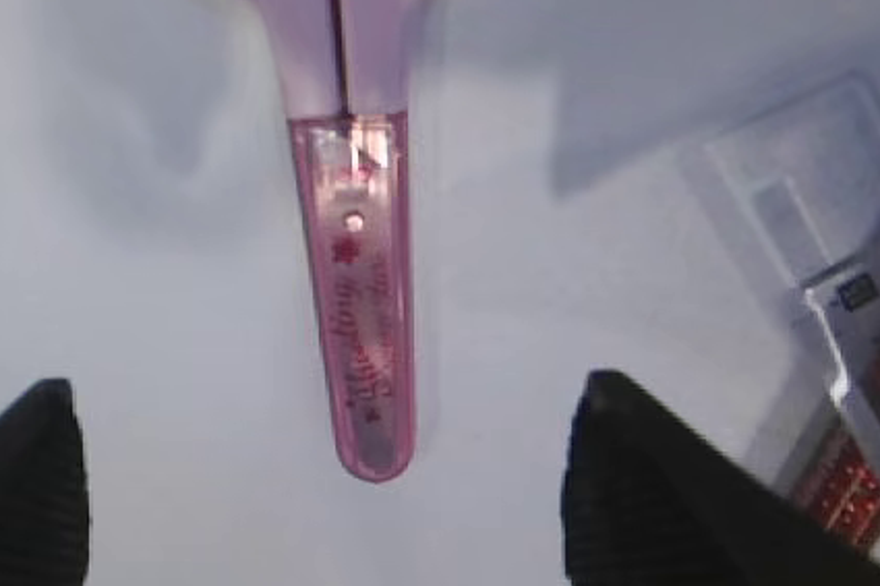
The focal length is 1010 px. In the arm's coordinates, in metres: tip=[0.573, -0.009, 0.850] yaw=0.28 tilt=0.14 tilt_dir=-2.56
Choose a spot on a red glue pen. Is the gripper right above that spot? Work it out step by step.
Red glue pen: pixel (852, 493)
Spot straight below the gripper: (353, 218)
Offset right in the image: about 0.082 m
Offset up in the image: about -0.041 m
Image right, in the arm's axes = (cos(yaw), sin(yaw)) = (cos(0.28), sin(0.28)) = (0.961, 0.276)
Image up, in the arm's axes = (-sin(yaw), cos(yaw)) = (-0.276, 0.961)
Move = offset right * image right + offset up * image up = 0.082 * (0.961, 0.276) + (-0.041) * (-0.276, 0.961) = (0.090, -0.017) m
New position = tip + move = (0.573, -0.009) + (0.090, -0.017) = (0.663, -0.026) m
Distance to move = sqrt(0.090^2 + (-0.017)^2) = 0.092 m
Lined up (within 0.02 m)? 0.092 >= 0.02, so no
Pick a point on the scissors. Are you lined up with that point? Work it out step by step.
Scissors: pixel (340, 67)
Spot straight below the gripper: (353, 218)
Offset right in the image: about -0.004 m
Offset up in the image: about 0.024 m
Image right, in the arm's axes = (cos(yaw), sin(yaw)) = (cos(0.28), sin(0.28)) = (0.961, 0.276)
Image up, in the arm's axes = (-sin(yaw), cos(yaw)) = (-0.276, 0.961)
Move = offset right * image right + offset up * image up = -0.004 * (0.961, 0.276) + 0.024 * (-0.276, 0.961) = (-0.010, 0.022) m
New position = tip + move = (0.573, -0.009) + (-0.010, 0.022) = (0.563, 0.013) m
Distance to move = sqrt((-0.010)^2 + 0.022^2) = 0.024 m
Lined up (within 0.02 m)? 0.024 >= 0.02, so no
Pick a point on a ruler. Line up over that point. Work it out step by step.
Ruler: pixel (864, 303)
Spot straight below the gripper: (353, 218)
Offset right in the image: about 0.075 m
Offset up in the image: about -0.004 m
Image right, in the arm's axes = (cos(yaw), sin(yaw)) = (cos(0.28), sin(0.28)) = (0.961, 0.276)
Image up, in the arm's axes = (-sin(yaw), cos(yaw)) = (-0.276, 0.961)
Move = offset right * image right + offset up * image up = 0.075 * (0.961, 0.276) + (-0.004) * (-0.276, 0.961) = (0.073, 0.017) m
New position = tip + move = (0.573, -0.009) + (0.073, 0.017) = (0.646, 0.008) m
Distance to move = sqrt(0.073^2 + 0.017^2) = 0.075 m
Lined up to begin with (within 0.02 m)? 0.075 >= 0.02, so no
